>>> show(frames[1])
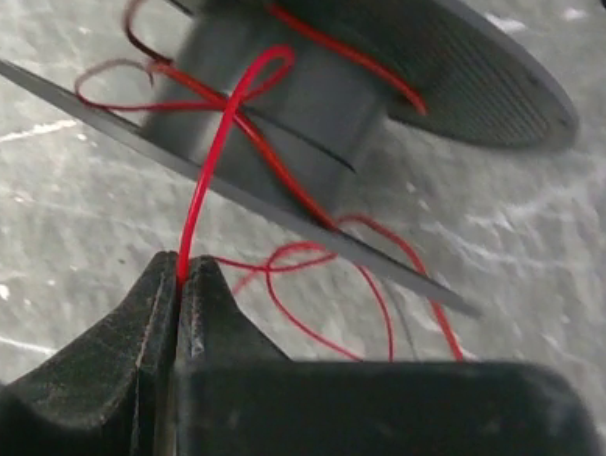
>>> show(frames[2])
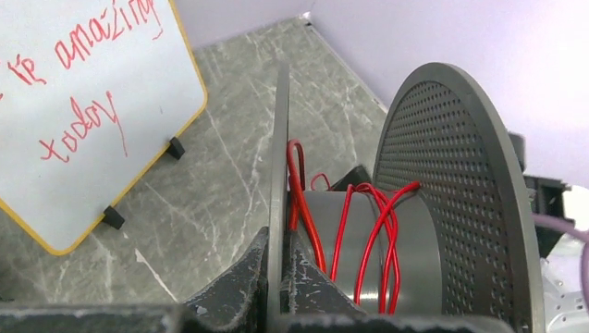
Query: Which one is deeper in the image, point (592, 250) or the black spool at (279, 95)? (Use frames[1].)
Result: Point (592, 250).
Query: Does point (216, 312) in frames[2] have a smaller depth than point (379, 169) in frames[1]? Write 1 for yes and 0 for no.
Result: 1
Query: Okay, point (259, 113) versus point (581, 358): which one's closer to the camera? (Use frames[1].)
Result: Point (259, 113).
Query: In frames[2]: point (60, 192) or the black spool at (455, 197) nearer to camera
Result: The black spool at (455, 197).
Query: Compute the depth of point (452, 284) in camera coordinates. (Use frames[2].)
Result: 13.5 centimetres.
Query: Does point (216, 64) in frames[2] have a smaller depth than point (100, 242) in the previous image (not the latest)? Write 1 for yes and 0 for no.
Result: 0
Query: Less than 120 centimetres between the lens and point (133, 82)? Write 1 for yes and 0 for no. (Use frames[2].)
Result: 1
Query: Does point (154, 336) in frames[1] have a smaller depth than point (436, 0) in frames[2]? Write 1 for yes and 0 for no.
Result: 1
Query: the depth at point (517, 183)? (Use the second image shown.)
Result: 10.9 centimetres.
